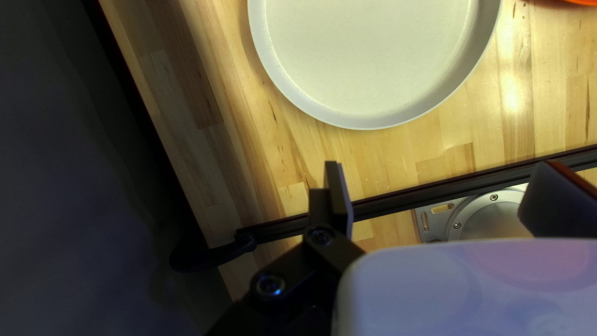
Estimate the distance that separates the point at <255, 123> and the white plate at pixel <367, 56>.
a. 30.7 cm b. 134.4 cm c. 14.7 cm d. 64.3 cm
c
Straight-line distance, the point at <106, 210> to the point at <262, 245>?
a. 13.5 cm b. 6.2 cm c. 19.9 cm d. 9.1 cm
c
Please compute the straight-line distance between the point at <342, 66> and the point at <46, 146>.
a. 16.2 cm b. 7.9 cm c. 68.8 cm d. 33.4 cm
d
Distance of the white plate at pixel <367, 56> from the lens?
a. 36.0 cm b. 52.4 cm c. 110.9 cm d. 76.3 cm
a
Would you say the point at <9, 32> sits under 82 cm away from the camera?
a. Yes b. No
a
